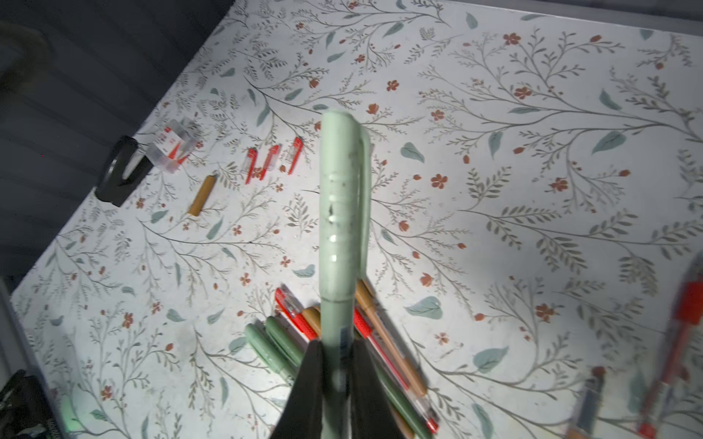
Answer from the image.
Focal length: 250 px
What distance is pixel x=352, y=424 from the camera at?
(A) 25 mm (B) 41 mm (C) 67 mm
(C)
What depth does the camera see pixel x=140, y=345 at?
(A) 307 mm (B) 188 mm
(A)
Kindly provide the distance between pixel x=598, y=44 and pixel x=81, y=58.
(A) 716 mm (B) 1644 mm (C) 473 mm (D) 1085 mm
(A)
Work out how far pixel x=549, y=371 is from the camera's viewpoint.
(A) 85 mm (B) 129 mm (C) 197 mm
(C)
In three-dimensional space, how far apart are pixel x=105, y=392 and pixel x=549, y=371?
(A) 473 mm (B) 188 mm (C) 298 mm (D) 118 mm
(A)
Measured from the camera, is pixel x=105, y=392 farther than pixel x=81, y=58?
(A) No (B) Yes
(A)
